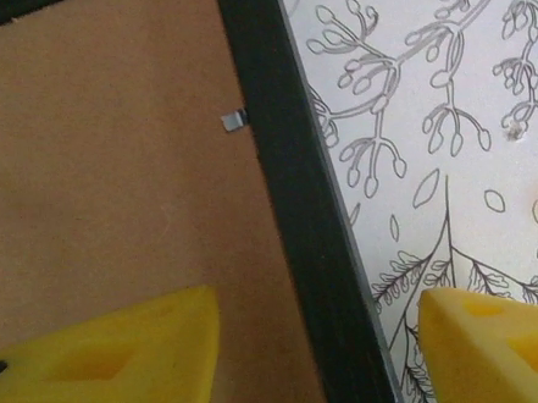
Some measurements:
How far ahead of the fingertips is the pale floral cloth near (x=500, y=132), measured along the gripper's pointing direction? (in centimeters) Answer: 4 cm forward.
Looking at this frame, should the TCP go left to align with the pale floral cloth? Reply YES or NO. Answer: NO.
